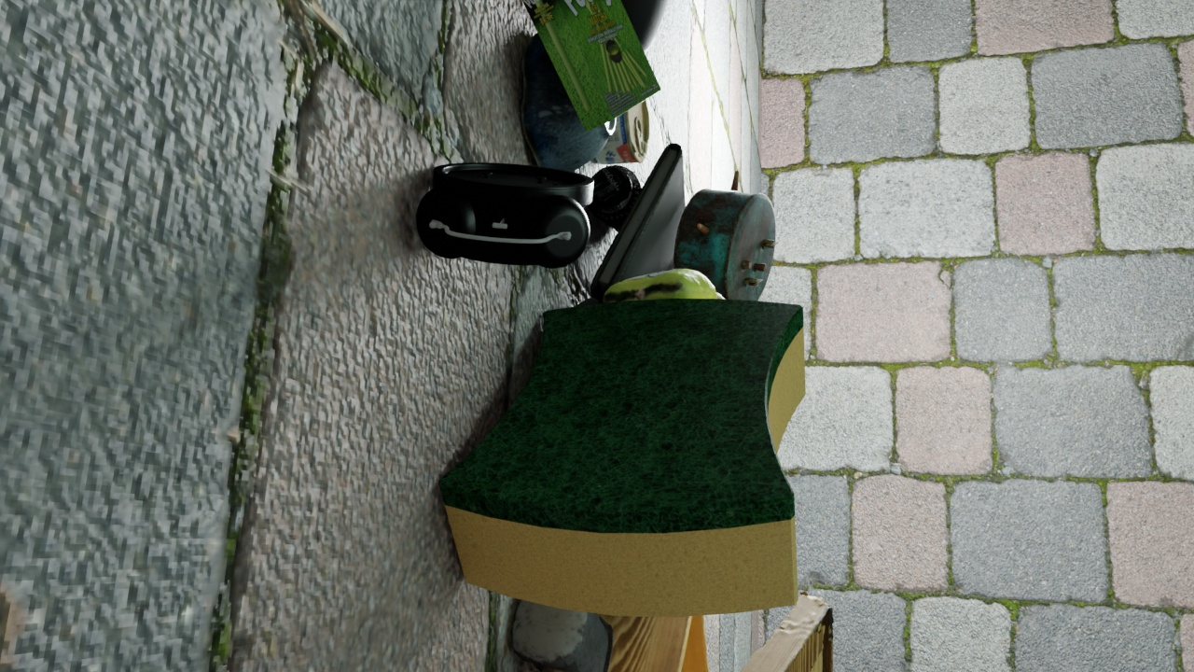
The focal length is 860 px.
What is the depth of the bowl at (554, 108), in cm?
65.7
